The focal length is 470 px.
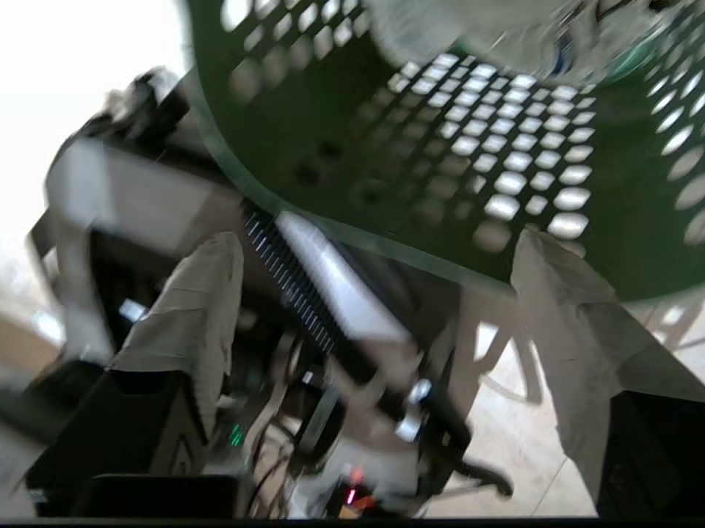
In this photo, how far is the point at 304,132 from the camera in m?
0.341

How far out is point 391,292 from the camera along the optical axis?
16.56 inches

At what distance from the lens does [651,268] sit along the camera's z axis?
258 millimetres

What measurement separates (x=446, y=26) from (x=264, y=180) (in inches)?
7.16

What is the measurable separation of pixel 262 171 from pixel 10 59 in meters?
0.663

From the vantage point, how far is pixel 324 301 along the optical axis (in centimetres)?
42.5

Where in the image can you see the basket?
(455, 111)

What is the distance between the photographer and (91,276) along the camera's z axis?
0.537m

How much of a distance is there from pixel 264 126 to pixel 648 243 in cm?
24.6

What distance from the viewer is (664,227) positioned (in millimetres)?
277

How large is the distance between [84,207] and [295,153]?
29.2 cm

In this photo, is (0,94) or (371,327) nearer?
(371,327)

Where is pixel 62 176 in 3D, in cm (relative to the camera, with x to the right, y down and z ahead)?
(-29.8, -9.0, 47.3)

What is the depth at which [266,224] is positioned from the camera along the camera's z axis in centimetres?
40.4

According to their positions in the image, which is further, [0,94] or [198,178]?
[0,94]

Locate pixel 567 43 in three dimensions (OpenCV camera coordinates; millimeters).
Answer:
(173, -178, 383)

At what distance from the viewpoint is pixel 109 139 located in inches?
17.40
